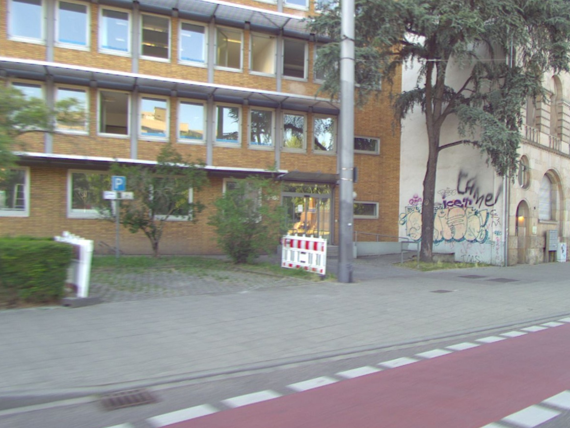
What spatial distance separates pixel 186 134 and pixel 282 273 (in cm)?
892

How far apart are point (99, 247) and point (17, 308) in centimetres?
1153

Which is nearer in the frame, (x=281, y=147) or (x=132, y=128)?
(x=132, y=128)

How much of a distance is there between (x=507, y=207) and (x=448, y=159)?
3.50 meters

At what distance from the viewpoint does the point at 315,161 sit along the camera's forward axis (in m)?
22.1

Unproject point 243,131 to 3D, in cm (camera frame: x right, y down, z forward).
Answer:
(-177, -337, 2111)

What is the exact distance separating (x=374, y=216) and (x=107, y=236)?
12305mm

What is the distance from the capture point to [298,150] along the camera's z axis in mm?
21893

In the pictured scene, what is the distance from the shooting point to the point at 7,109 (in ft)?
33.5

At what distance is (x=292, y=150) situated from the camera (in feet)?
71.5

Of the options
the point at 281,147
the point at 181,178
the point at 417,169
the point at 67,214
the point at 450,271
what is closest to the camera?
the point at 450,271

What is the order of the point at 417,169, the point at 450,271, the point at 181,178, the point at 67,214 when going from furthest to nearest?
the point at 417,169 > the point at 67,214 > the point at 181,178 > the point at 450,271

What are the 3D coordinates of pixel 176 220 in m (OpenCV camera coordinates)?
(-4.47, 0.27, 20.22)

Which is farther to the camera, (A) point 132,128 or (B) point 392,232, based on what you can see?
(B) point 392,232

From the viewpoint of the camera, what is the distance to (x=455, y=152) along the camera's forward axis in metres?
22.3

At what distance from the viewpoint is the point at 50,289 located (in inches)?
334

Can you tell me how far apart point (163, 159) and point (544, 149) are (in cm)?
1778

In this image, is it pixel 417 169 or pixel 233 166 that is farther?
pixel 417 169

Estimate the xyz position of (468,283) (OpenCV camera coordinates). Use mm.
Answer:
(4928, 1786, 12868)

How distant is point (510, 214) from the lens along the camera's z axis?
67.6 ft

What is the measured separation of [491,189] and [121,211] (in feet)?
51.0

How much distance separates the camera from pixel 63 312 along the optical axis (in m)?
7.90

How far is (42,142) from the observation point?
18.5m
